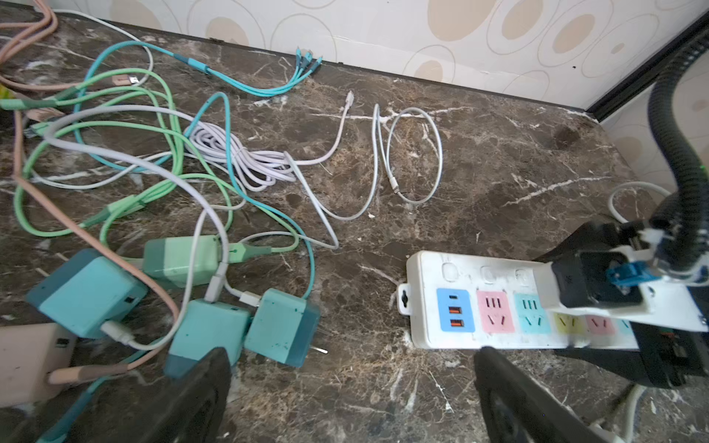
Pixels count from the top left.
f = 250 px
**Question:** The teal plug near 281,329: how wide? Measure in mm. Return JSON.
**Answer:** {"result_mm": 45}

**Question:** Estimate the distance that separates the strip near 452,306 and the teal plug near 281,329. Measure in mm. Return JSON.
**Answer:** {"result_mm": 143}

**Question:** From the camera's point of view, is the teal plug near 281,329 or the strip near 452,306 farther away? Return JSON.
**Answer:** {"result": "strip"}

